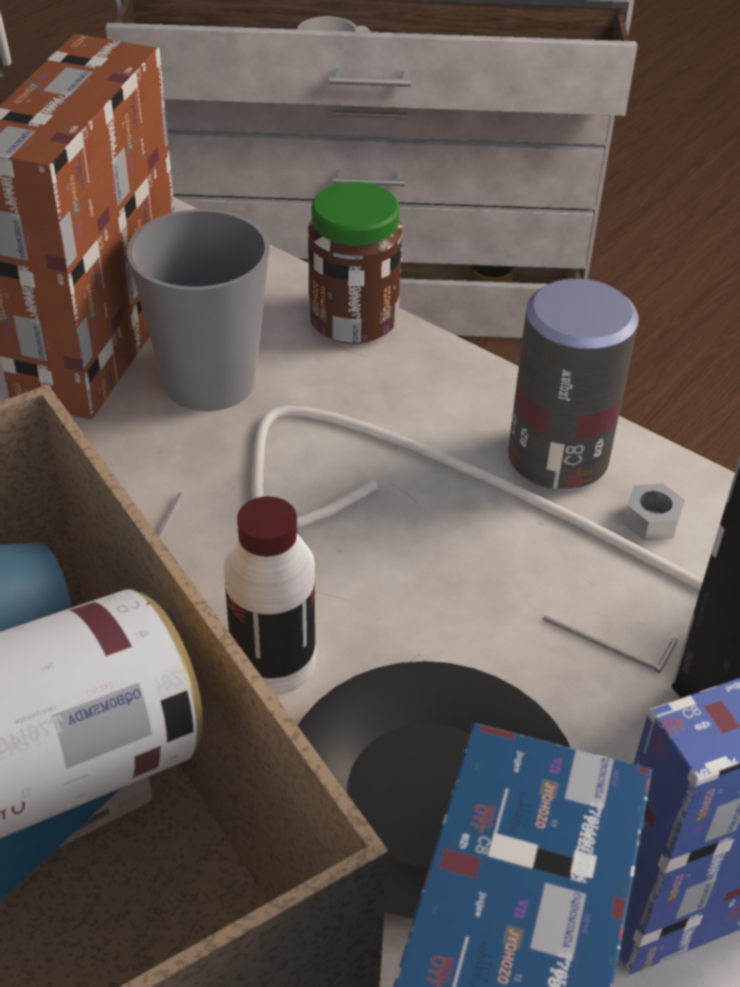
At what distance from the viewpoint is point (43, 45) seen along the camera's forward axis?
312.9 centimetres

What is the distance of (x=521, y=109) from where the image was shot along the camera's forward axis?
196.2 cm

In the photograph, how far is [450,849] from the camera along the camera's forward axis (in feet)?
1.356

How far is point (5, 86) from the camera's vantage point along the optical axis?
298.5 cm

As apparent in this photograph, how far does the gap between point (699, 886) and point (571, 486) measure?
31.6 centimetres

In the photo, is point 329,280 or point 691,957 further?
point 329,280

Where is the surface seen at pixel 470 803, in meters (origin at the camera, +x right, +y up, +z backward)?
(0.032, -0.099, -0.425)

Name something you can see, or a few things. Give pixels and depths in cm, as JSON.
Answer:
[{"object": "hex key", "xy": [616, 649], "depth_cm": 75.0}, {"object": "bottle", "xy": [272, 594], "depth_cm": 66.9}]

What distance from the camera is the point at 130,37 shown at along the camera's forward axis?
6.239 ft

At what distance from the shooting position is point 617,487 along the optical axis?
2.785ft

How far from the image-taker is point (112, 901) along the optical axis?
633mm

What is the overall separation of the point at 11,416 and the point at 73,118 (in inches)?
9.39

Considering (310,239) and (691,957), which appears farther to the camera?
(310,239)

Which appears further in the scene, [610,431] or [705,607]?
[610,431]

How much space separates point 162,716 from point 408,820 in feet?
0.664

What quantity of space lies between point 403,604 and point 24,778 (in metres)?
0.328

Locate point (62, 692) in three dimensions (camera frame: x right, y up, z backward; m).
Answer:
(-0.114, -0.074, -0.491)

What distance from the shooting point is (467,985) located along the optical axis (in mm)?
382
